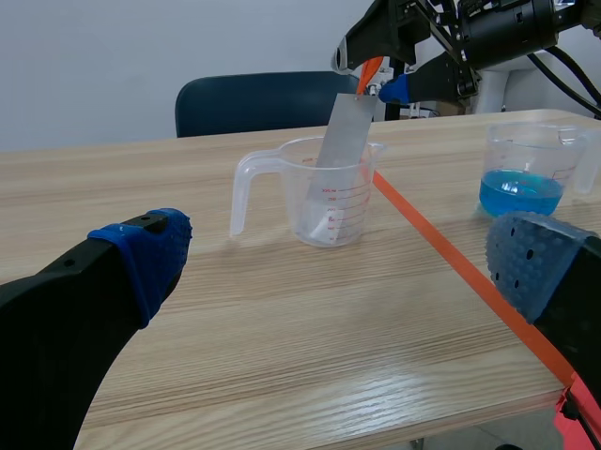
**Question:** Which of pixel [123, 410] or pixel [85, 393] is the shorter distance from the camera?
**Answer:** Pixel [85, 393].

**Question:** the camera and pixel [100, 184] more than 80 centimetres apart?
**Answer:** No.

**Question:** What is the distance between the camera and pixel [252, 316], in cm?
**Answer:** 28.3 centimetres.

**Question:** Depth of pixel [331, 420] from the viewer, in cm?
**Answer:** 21.0 centimetres.

**Question:** what is distance of pixel [426, 175] to the camera
[cm]
**Answer:** 51.3 centimetres.

**Question:** distance camera pixel [284, 322]
[cm]
**Answer:** 27.7 centimetres.

**Question:** Report the point-to-point distance between pixel [331, 420] and pixel [426, 175]. [cm]
**Answer:** 38.8 centimetres.

